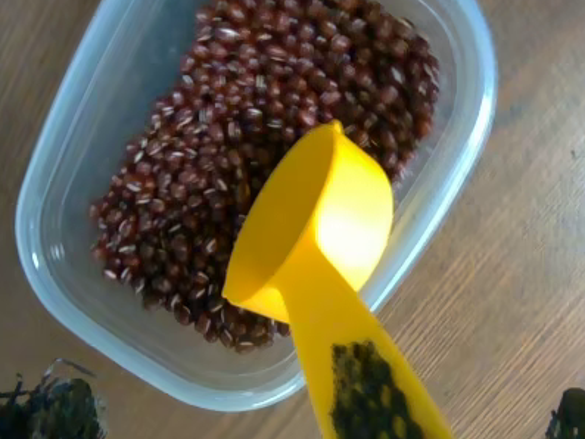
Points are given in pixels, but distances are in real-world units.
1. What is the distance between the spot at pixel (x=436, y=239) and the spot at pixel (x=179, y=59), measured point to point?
131 millimetres
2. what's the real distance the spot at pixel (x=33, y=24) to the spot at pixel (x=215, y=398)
190 millimetres
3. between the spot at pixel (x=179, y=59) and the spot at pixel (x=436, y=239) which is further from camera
the spot at pixel (x=436, y=239)
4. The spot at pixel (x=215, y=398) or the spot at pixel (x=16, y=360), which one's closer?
the spot at pixel (x=215, y=398)
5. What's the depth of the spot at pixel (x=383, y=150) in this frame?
176 millimetres
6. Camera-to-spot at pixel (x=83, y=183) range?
174 millimetres
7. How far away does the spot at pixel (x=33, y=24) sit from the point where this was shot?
232 millimetres
